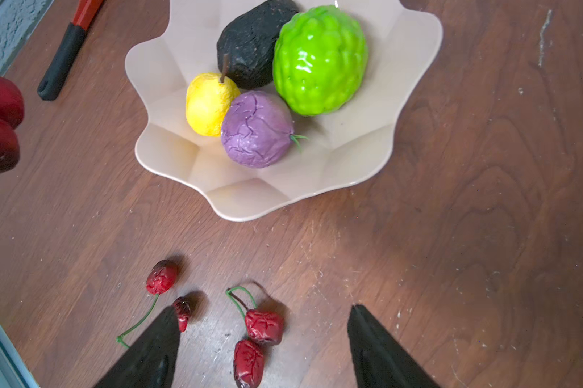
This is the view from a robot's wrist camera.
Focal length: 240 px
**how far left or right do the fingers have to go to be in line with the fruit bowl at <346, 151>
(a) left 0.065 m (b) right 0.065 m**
(b)

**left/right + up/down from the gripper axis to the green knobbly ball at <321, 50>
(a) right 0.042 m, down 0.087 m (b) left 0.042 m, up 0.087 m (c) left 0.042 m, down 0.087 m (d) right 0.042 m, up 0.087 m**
(d)

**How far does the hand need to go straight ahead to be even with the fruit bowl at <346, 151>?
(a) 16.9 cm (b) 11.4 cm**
(b)

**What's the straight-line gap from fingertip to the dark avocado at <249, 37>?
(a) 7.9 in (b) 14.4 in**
(a)

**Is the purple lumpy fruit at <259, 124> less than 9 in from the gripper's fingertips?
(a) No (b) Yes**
(b)

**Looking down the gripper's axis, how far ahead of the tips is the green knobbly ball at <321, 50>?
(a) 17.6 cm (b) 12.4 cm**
(b)

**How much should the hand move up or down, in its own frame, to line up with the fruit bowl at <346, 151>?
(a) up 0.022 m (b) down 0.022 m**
(a)

